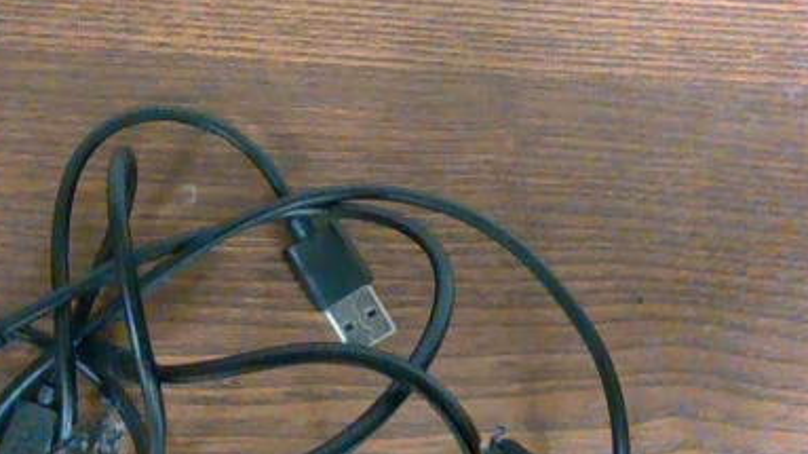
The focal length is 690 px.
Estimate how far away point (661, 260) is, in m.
0.180
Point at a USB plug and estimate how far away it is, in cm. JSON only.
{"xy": [323, 258], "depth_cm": 16.3}
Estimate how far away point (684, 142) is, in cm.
18.8
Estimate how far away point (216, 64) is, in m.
0.178
